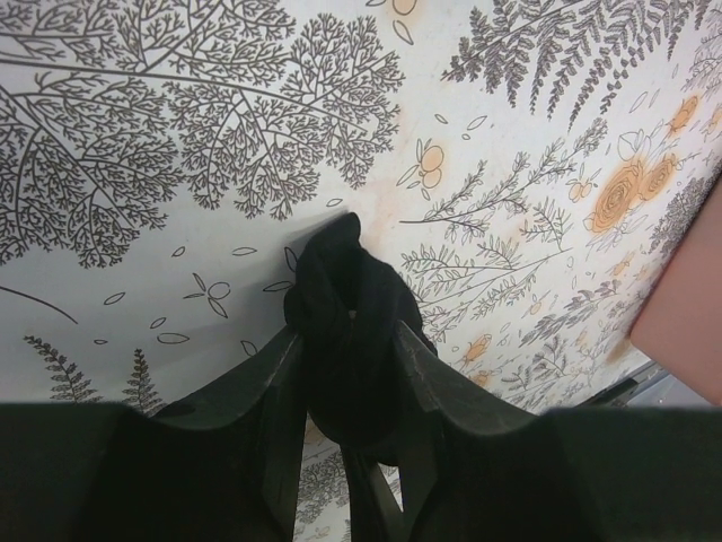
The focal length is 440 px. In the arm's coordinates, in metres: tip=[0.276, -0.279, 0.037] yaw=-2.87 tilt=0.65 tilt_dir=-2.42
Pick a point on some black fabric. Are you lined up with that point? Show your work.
Black fabric: at (350, 378)
Spot straight below the gripper: (348, 328)
Gap right in the picture: about -0.012 m
Gap up in the picture: about 0.000 m
Picture right, in the arm's axes = (cos(yaw), sin(yaw)) = (cos(-2.87), sin(-2.87)) = (-0.963, -0.268)
Picture up, in the arm's axes = (-sin(yaw), cos(yaw)) = (0.268, -0.963)
Move = gap right * picture right + gap up * picture up = -0.012 * (-0.963, -0.268) + 0.000 * (0.268, -0.963) = (0.012, 0.003) m
New position = tip + move = (0.276, -0.279) + (0.012, 0.003) = (0.288, -0.276) m
Length of the move = sqrt(0.012^2 + 0.003^2) = 0.012 m
Lined up (within 0.02 m)? 0.012 < 0.02, so yes
